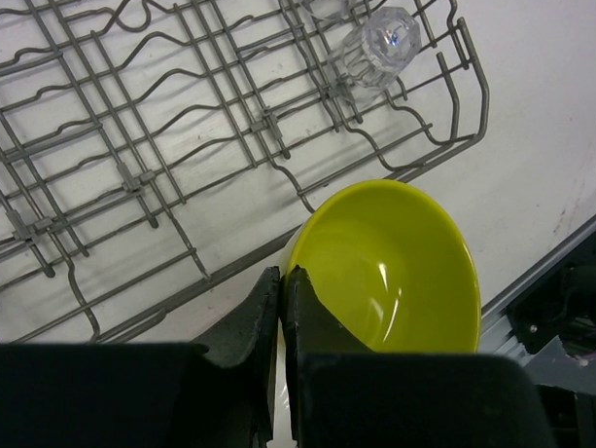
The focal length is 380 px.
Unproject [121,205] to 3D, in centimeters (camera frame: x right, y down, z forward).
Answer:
(-14.5, -1.5, 31.2)

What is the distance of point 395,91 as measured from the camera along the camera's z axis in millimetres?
390

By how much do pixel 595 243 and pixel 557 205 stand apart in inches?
3.08

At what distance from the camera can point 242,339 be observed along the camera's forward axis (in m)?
0.09

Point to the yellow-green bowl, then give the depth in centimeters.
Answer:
[391, 272], 20.9 centimeters

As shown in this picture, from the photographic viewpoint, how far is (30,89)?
290mm

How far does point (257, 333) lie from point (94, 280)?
0.885 feet

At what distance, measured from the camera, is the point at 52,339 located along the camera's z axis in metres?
0.30

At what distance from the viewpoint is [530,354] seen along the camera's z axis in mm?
452

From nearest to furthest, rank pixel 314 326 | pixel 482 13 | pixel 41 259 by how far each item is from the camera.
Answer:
pixel 314 326, pixel 41 259, pixel 482 13

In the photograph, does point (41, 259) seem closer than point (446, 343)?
No

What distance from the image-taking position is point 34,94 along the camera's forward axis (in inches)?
11.43

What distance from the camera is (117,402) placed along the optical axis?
0.114ft

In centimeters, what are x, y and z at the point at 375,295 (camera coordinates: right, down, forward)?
(4.3, 3.9, 20.8)

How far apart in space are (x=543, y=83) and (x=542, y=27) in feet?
0.22

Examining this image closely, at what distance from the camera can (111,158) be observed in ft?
1.01

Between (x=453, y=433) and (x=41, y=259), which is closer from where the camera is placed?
(x=453, y=433)

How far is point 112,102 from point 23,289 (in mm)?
162
